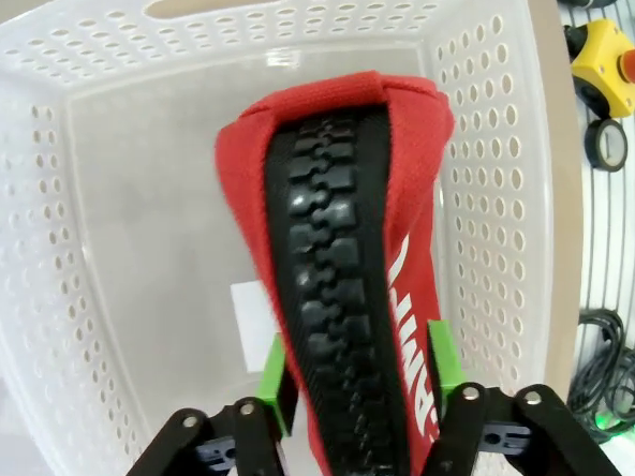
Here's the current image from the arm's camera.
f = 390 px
Query: At what distance from the camera does pixel [551, 27] appear?
Result: approximately 181mm
Query: If you measured straight from pixel [536, 196] to pixel [607, 147] with a ruler, what would you get?
Result: approximately 320mm
Query: Please give distance of pixel [551, 27] from pixel [159, 165].
Result: approximately 237mm
Query: how far pixel [464, 131] from pixel [369, 94]
Result: approximately 81mm
Query: Need to know the nearer one: pixel [464, 131] or pixel [536, 196].
Result: pixel [536, 196]
Query: which is nearer, pixel [369, 94] or pixel [607, 147]
Result: pixel [369, 94]
Query: Under 300mm from the camera, pixel [159, 165]? Reply YES or NO.
Result: YES
